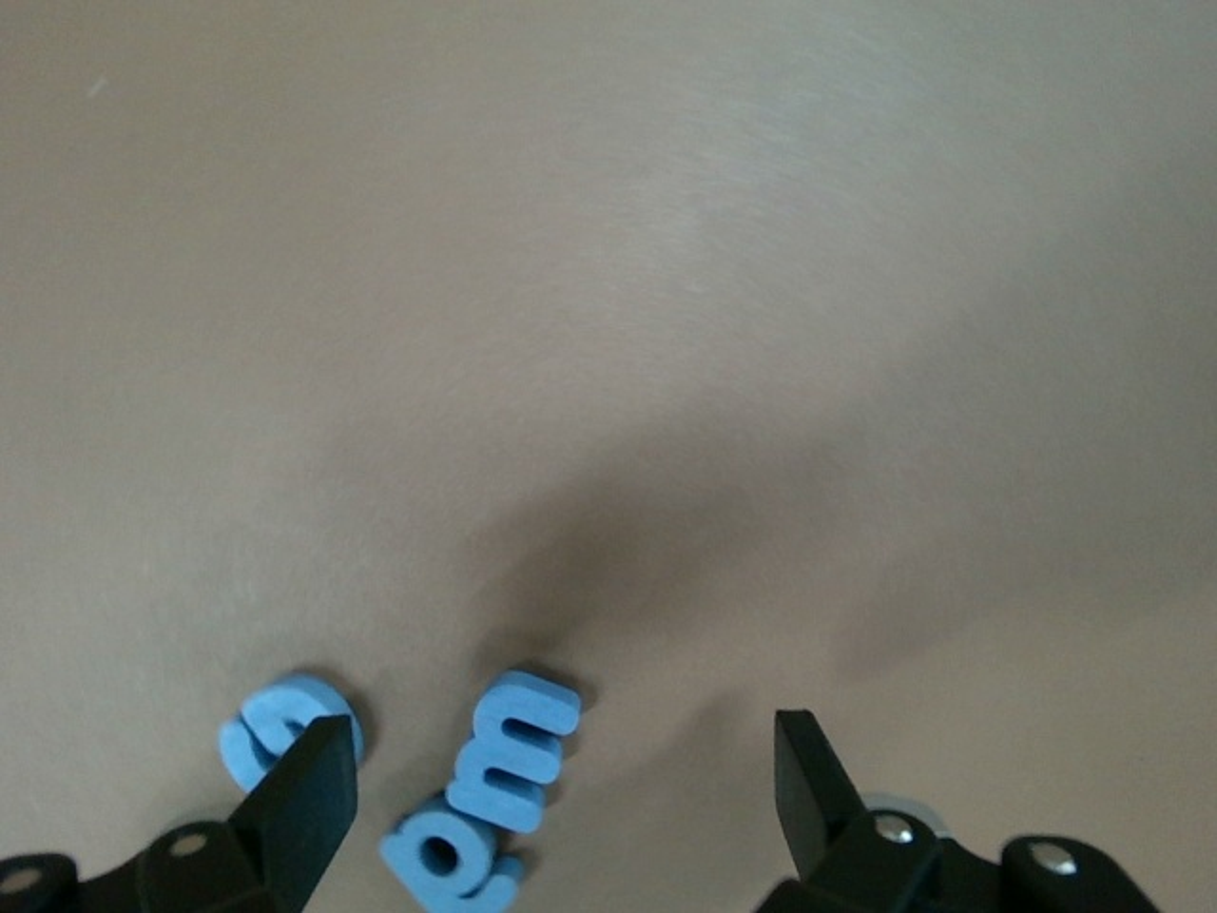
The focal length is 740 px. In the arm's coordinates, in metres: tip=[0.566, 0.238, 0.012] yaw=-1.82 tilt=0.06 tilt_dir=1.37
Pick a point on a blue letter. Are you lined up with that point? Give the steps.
Blue letter: at (510, 752)
Where the gripper would land: (570, 703)
Gap right in the picture ≈ -0.015 m
Gap up in the picture ≈ -0.013 m
Picture right, in the arm's axes = (cos(yaw), sin(yaw)) = (cos(-1.82), sin(-1.82)) = (-0.247, -0.969)
Picture up, in the arm's axes = (-sin(yaw), cos(yaw)) = (0.969, -0.247)
Move = gap right × picture right + gap up × picture up = -0.015 × (-0.247, -0.969) + (-0.013) × (0.969, -0.247) = (-0.009, 0.018) m
Target = tip + move = (0.566, 0.238) + (-0.009, 0.018) = (0.557, 0.256) m
Length of the move = √((-0.009)² + 0.018²) = 0.02012 m
Lined up (within 0.02 m)? 0.02012 ≥ 0.02, so no
